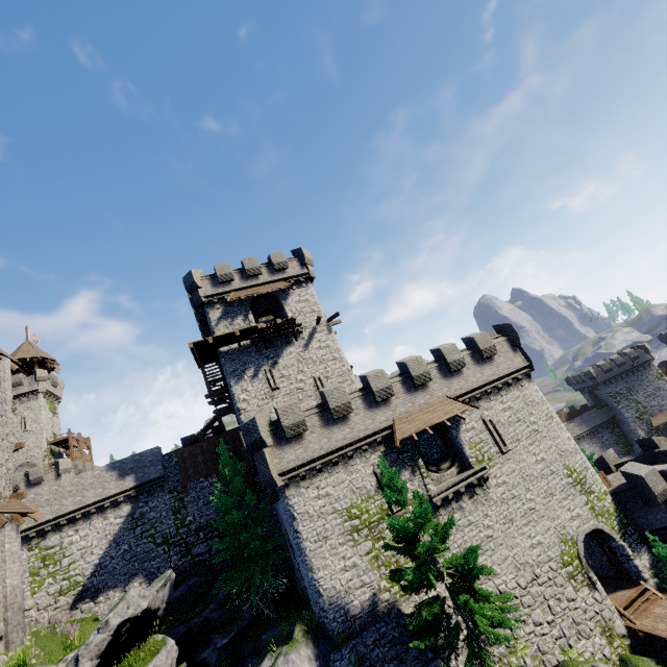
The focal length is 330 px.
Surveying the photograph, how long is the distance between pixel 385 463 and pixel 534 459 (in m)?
12.2

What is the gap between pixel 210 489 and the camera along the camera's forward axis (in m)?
29.1

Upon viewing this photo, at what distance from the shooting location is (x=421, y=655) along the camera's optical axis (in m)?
15.6

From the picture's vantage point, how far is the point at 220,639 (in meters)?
20.8

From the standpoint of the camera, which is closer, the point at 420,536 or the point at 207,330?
the point at 420,536

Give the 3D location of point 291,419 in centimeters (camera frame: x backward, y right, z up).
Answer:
(-1922, -243, -495)

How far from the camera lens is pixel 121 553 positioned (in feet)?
85.4

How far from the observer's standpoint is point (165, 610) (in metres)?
18.9

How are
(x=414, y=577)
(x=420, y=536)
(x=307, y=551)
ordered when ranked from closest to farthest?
(x=414, y=577) < (x=420, y=536) < (x=307, y=551)

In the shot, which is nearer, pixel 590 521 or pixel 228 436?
pixel 590 521

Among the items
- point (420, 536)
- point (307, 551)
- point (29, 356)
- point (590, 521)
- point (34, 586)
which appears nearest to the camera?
point (420, 536)

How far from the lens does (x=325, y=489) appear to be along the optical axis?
61.4 feet

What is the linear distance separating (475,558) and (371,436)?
801 centimetres

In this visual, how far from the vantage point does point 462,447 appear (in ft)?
69.4

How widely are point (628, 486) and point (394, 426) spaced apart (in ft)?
52.1

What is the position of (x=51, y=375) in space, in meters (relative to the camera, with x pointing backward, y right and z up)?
(-53.72, -45.41, -6.80)

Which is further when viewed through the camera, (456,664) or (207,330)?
(207,330)

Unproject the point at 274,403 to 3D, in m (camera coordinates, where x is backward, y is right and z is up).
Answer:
(-25.81, -4.56, -5.44)

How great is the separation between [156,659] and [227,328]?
19920mm

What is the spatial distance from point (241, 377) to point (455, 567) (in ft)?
60.7

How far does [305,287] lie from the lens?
31.3 m

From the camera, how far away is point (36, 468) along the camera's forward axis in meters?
42.7

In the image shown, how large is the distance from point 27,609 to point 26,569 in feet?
8.30
